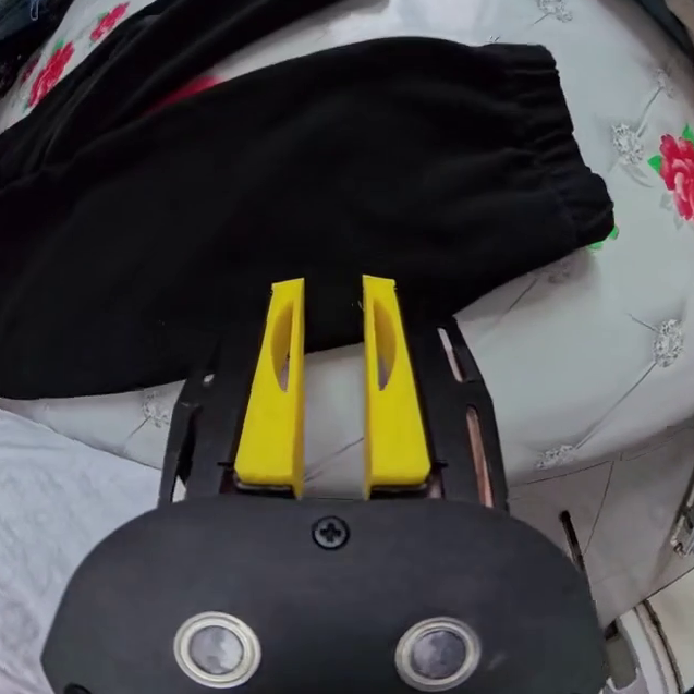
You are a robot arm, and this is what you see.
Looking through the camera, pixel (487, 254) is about 21cm away.
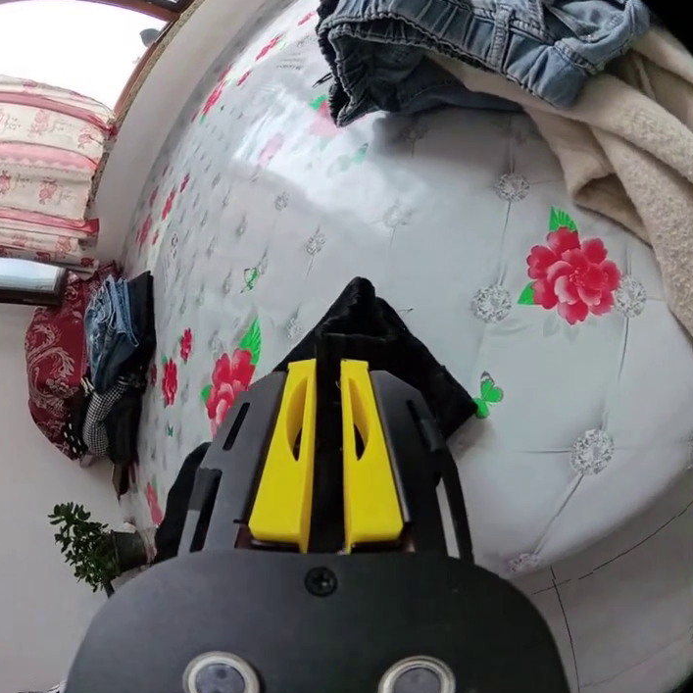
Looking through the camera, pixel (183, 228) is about 101cm away.
